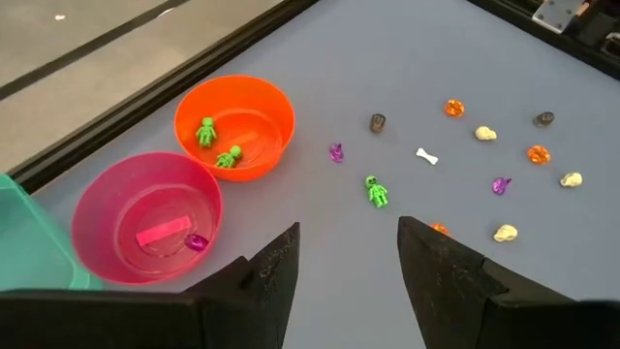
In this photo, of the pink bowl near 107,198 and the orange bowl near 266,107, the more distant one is the orange bowl.
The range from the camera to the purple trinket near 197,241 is 29.1 centimetres.
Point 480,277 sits 6.4 centimetres from the camera.
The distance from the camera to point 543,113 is 40.8 centimetres.
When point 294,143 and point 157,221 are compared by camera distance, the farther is point 294,143.
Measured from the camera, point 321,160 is 35.3 centimetres away.
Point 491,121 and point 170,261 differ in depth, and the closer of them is point 170,261.
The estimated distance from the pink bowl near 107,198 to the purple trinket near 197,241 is 8.9 centimetres.
